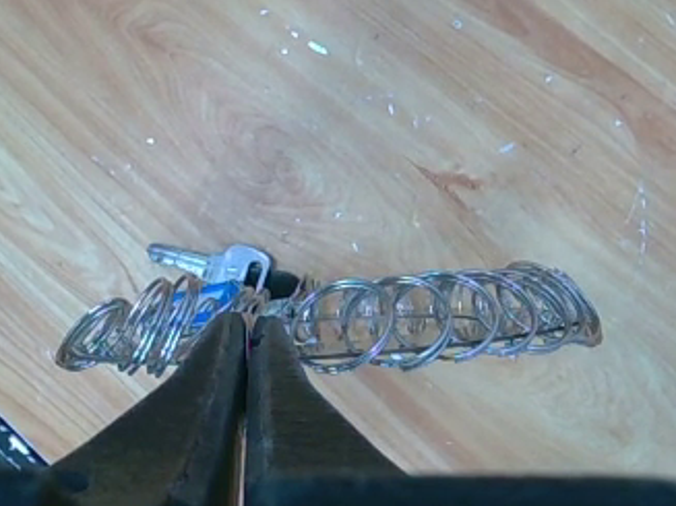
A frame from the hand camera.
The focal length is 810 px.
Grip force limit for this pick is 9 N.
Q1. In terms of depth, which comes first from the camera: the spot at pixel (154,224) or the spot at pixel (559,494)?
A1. the spot at pixel (559,494)

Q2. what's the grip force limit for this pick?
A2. The grip force limit is 9 N.

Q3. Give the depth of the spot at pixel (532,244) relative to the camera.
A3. 306 mm

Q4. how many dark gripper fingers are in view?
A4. Two dark gripper fingers are in view.

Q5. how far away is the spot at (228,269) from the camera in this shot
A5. 322 mm

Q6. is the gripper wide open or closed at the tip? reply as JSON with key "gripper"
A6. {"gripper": "closed"}

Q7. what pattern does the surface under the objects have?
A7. wood grain

